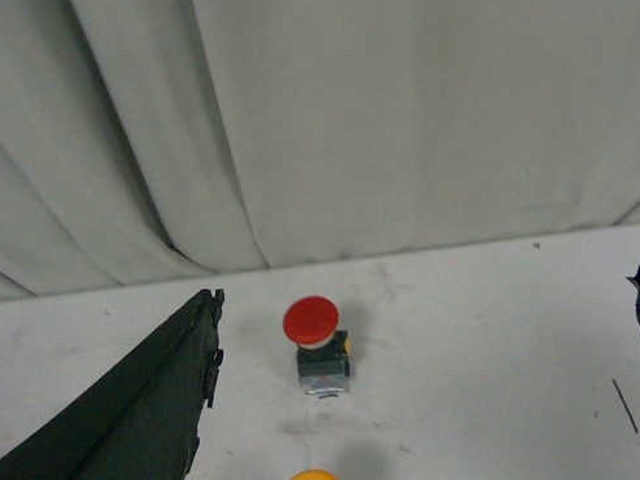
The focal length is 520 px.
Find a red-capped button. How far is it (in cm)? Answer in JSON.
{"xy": [309, 324], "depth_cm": 34.0}
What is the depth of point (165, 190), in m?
0.382
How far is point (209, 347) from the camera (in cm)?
9.5
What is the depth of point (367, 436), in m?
0.353
